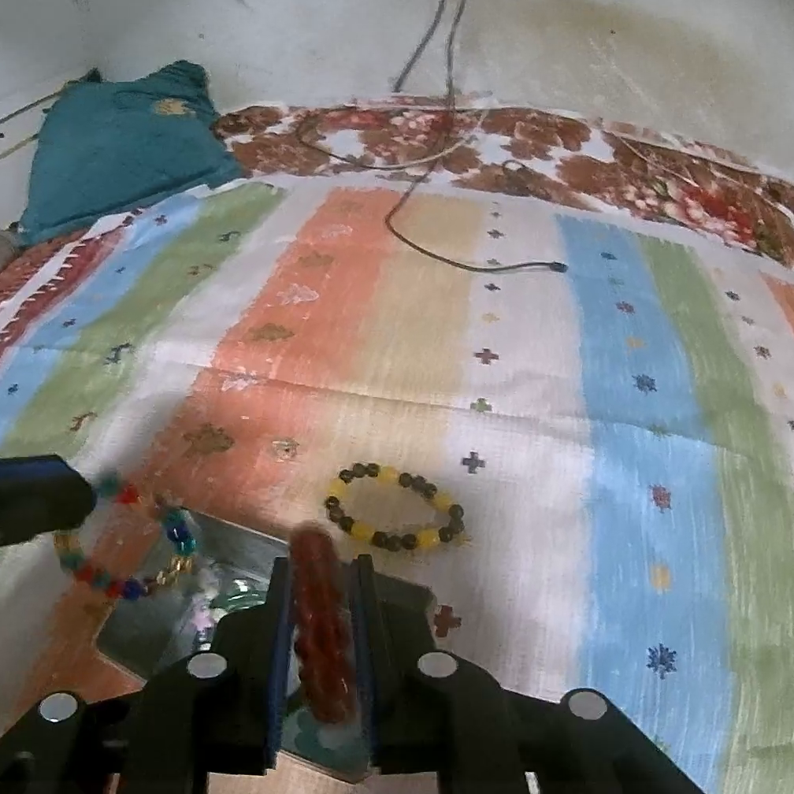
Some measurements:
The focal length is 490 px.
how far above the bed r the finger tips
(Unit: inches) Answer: 5.4
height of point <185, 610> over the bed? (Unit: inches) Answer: 0.7
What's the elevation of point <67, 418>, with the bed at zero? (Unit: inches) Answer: 0.0
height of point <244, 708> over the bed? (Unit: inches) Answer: 7.2
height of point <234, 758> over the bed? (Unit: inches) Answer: 7.3
